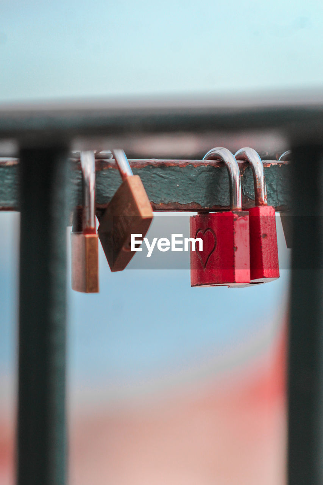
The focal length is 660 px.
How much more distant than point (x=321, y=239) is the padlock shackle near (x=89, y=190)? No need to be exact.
11 cm.

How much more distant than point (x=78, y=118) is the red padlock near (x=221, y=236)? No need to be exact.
15 cm.

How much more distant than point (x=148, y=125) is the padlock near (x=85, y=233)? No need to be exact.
12 cm.

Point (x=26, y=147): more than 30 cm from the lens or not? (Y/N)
N.

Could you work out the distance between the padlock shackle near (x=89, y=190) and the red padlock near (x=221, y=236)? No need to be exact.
8 cm.

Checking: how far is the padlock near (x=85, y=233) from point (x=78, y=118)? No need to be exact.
12 cm.

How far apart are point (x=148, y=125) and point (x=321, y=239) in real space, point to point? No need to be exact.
6 cm.

